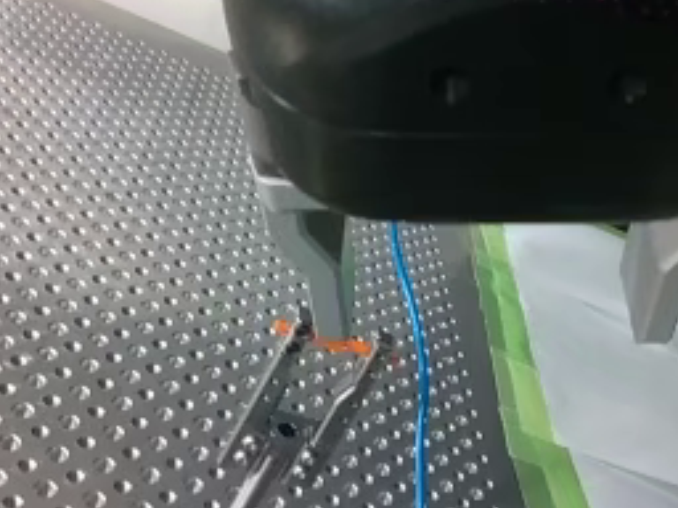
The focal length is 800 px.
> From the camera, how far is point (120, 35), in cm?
Estimated at 76.9 cm.
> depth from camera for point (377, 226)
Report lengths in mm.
Its depth is about 674 mm.
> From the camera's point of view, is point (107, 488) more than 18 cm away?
yes
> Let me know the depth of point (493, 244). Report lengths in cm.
Depth: 74.8 cm.
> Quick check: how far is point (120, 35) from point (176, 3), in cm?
The distance is about 11.1 cm.
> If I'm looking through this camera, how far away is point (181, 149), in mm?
About 644 mm from the camera.
